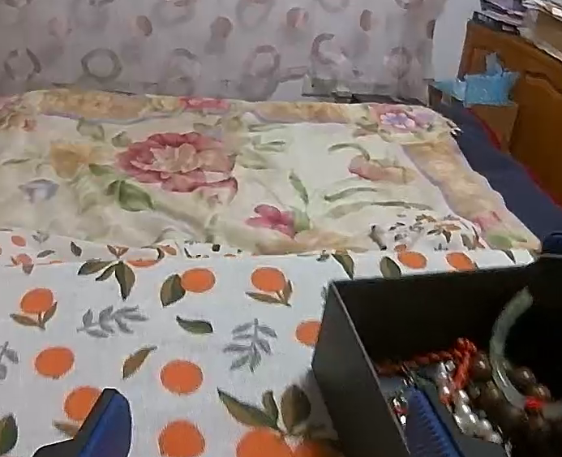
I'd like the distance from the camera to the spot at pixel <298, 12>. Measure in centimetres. 192.2cm
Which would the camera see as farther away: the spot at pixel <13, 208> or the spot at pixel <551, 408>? The spot at pixel <13, 208>
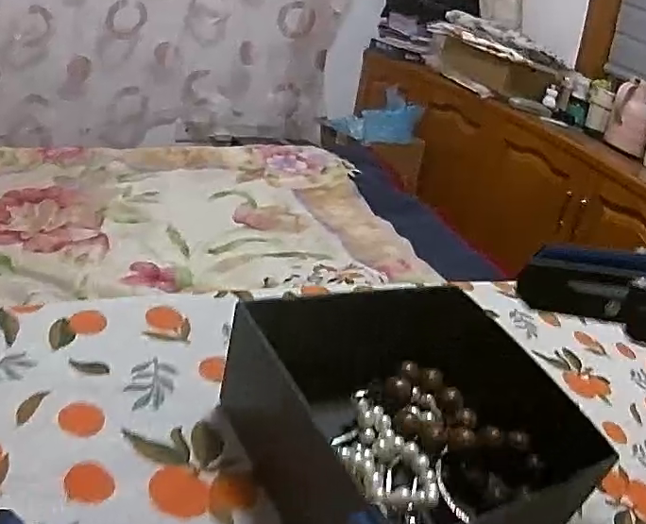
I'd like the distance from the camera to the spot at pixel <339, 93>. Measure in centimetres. 237.0cm
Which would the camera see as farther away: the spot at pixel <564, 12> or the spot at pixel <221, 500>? The spot at pixel <564, 12>
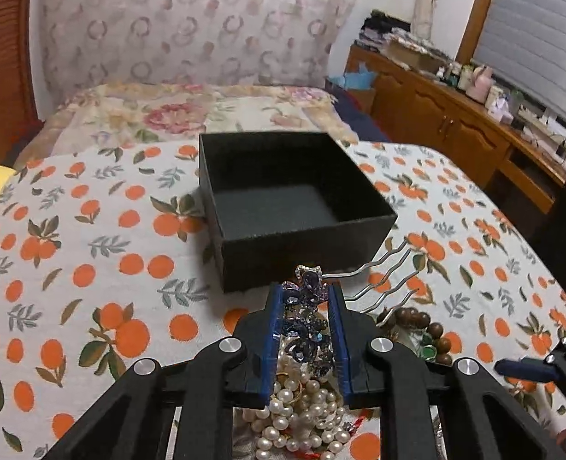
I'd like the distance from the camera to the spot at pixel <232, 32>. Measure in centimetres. 160.1cm
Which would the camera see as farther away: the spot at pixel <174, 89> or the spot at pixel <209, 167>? The spot at pixel <174, 89>
